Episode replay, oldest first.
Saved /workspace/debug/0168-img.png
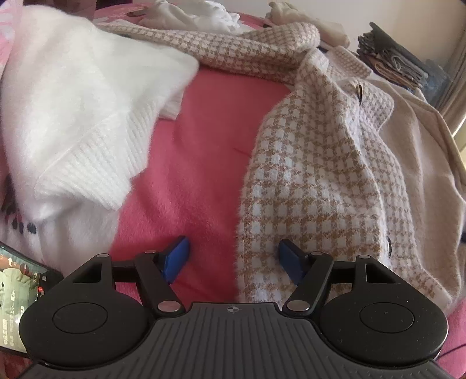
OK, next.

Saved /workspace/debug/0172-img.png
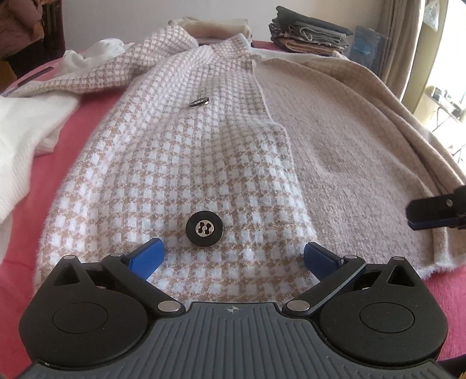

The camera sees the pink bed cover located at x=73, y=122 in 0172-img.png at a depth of 23 cm.
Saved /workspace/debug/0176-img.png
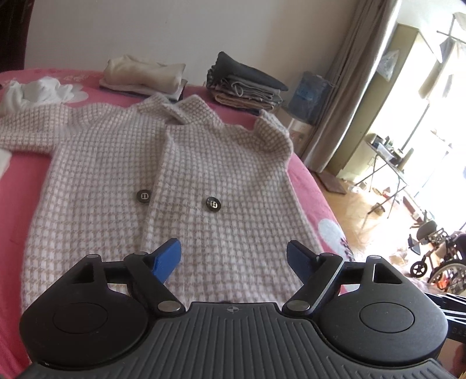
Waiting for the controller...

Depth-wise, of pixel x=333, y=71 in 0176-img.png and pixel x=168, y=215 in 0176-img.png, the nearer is pixel x=168, y=215 in 0176-img.png.
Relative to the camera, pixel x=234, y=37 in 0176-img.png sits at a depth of 127 cm.
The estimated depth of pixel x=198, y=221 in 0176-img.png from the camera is 31 cm.
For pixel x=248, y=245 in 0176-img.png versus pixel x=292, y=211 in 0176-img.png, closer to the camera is pixel x=248, y=245 in 0176-img.png.
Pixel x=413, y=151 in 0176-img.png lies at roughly 130 cm from the camera.
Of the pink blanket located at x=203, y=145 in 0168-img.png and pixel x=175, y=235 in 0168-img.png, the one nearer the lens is pixel x=175, y=235 in 0168-img.png.
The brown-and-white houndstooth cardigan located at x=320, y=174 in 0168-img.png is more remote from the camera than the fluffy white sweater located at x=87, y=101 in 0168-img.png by 5 cm.
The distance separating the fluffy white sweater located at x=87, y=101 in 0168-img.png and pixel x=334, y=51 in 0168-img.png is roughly 57 cm.
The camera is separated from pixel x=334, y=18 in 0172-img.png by 111 cm.
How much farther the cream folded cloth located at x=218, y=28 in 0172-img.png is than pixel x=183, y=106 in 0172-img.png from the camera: 24 cm.
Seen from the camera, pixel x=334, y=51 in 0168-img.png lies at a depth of 44 cm.
